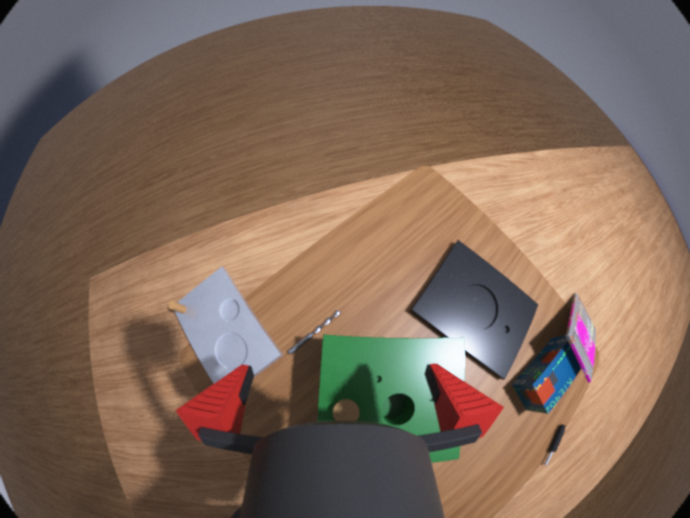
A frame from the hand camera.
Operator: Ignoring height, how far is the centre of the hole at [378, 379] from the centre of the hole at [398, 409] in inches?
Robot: 1.1
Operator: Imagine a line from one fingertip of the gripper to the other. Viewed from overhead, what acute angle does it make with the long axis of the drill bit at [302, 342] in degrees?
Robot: 40
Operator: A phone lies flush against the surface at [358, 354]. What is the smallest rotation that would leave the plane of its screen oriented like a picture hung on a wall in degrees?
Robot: 90
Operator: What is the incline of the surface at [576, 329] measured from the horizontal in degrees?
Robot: 25
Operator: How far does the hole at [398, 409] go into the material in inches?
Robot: 1.1
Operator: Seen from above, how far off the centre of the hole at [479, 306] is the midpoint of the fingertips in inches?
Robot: 5.9
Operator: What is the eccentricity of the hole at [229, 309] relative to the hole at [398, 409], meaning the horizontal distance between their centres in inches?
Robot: 6.9
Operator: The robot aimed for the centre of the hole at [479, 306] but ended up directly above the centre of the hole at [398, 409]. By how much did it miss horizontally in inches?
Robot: 5.1
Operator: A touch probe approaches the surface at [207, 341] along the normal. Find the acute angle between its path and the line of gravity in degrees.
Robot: 0
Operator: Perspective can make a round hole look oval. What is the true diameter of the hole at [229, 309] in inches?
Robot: 0.9
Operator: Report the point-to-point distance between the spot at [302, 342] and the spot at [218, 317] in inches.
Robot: 3.4
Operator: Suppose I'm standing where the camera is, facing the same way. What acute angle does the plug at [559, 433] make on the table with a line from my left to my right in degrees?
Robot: 59
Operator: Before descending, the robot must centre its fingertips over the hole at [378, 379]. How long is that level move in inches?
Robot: 1.1
